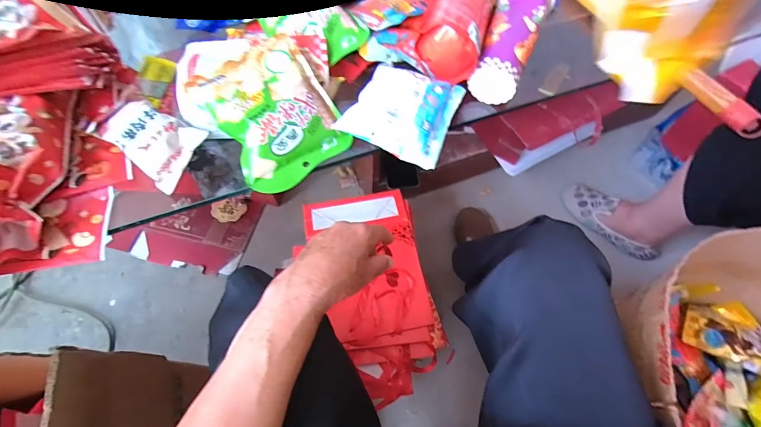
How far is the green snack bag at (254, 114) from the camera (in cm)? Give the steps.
Opposite edges: (189, 43), (291, 189)
Real size ≈ 20.6 cm
Apparent size = √((291 - 189)² + (189 - 43)²) = 178 px
Focal length ≈ 350 px
Distance from the camera = focal length × real size / apparent size = 350 × 20.6 / 178 = 40.5 cm
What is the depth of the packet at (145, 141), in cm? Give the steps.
Opposite edges: (109, 117), (188, 164)
Real size ≈ 10.1 cm
Apparent size = √((188 - 109)² + (164 - 117)²) = 92 px
Distance from the camera = focal length × real size / apparent size = 350 × 10.1 / 92 = 38.4 cm
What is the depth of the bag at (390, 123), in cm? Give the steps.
Opposite edges: (333, 124), (436, 165)
Real size ≈ 12.9 cm
Apparent size = √((436 - 333)² + (165 - 124)²) = 111 px
Distance from the camera = focal length × real size / apparent size = 350 × 12.9 / 111 = 40.7 cm
